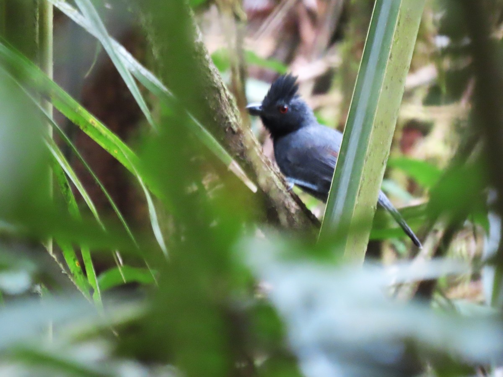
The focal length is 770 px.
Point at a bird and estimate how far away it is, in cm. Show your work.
Pixel: (307, 144)
Opposite edges: (264, 97), (418, 246)
Size in pixels = √((418 − 264)² + (246 − 97)²) = 214 px
Real size ≈ 15.3 cm
Distance from the camera = focal length × real size ÷ size in pixels = 770 × 15.3 ÷ 214 = 55.1 cm
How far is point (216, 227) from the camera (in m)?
0.220
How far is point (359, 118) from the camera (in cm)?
29.4
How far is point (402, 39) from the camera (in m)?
0.302
